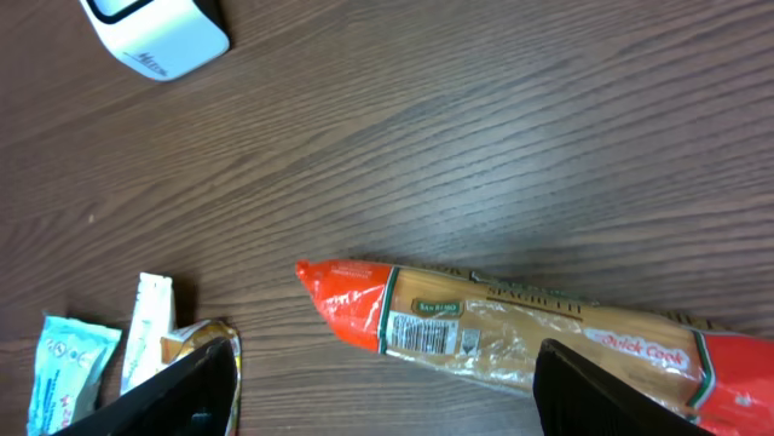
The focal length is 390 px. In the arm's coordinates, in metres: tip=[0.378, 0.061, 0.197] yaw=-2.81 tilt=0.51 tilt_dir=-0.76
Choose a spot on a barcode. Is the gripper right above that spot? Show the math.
Barcode: at (420, 334)
Going straight down, the gripper lands at: (448, 276)
Offset right in the picture ≈ -0.016 m
Offset up in the picture ≈ -0.036 m
Picture right, in the arm's axes = (cos(yaw), sin(yaw)) = (cos(-2.81), sin(-2.81)) = (-0.946, -0.326)
Picture up, in the arm's axes = (-sin(yaw), cos(yaw)) = (0.326, -0.946)
Move = offset right · picture right + offset up · picture up = -0.016 · (-0.946, -0.326) + (-0.036) · (0.326, -0.946) = (0.003, 0.039) m
Goal = tip + move = (0.378, 0.061) + (0.003, 0.039) = (0.381, 0.100) m
Length of the move = √(0.003² + 0.039²) = 0.039 m
Lined up (within 0.02 m)? 0.039 ≥ 0.02, so no
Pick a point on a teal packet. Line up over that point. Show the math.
Teal packet: at (76, 344)
Going straight down, the gripper lands at: (448, 276)
Offset right in the picture ≈ -0.343 m
Offset up in the picture ≈ -0.080 m
Picture right, in the arm's axes = (cos(yaw), sin(yaw)) = (cos(-2.81), sin(-2.81)) = (-0.946, -0.326)
Picture up, in the arm's axes = (-sin(yaw), cos(yaw)) = (0.326, -0.946)
Move = offset right · picture right + offset up · picture up = -0.343 · (-0.946, -0.326) + (-0.080) · (0.326, -0.946) = (0.298, 0.187) m
Goal = tip + move = (0.378, 0.061) + (0.298, 0.187) = (0.676, 0.248) m
Length of the move = √(0.298² + 0.187²) = 0.352 m
Already lined up (within 0.02 m)? 0.352 ≥ 0.02, so no
